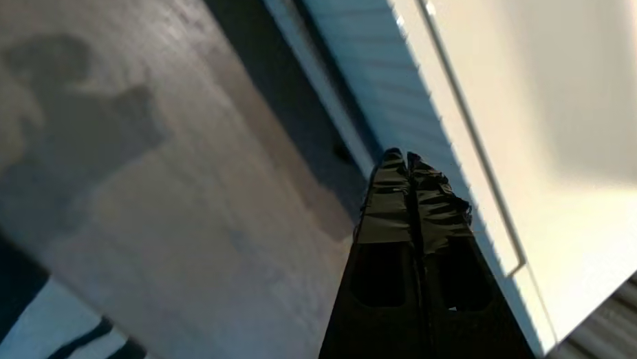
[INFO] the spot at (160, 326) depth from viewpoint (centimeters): 73
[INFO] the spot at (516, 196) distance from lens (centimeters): 36
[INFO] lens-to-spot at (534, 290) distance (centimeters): 41
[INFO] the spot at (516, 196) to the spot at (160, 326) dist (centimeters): 60
